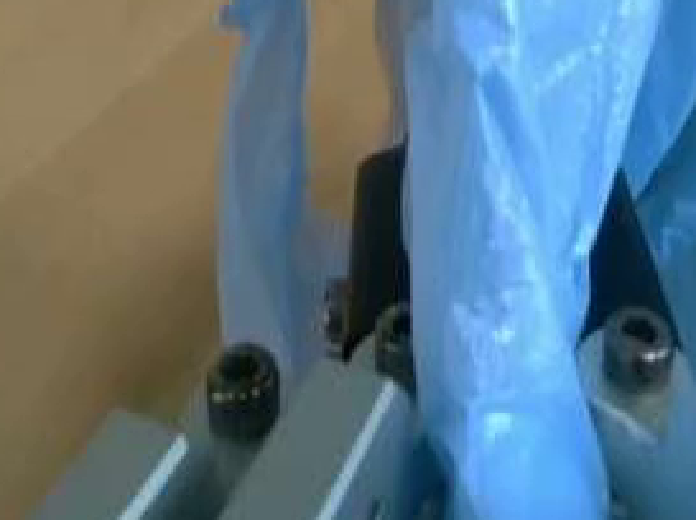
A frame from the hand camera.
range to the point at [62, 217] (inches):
19.5
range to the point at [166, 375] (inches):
18.5
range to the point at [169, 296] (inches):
19.0
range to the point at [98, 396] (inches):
18.3
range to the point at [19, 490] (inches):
17.6
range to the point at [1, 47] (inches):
20.8
